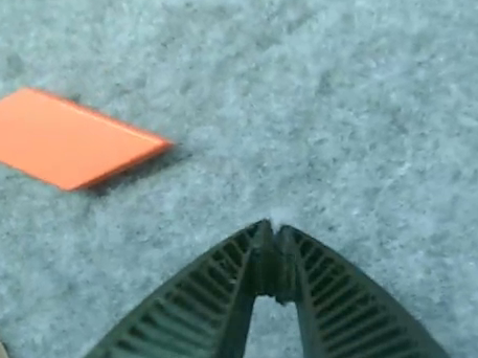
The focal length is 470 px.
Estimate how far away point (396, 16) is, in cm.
13.9
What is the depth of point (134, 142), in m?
0.140
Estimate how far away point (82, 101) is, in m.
0.153
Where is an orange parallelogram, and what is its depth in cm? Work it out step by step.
Position in the image: (60, 136)
Opposite edges: (47, 182), (78, 103)
Span in pixels = √((78 - 47)² + (182 - 103)²) = 85 px
Actual span ≈ 2.6 cm
Depth = focal length · actual span / span in pixels = 470 · 2.6 / 85 = 14.4 cm
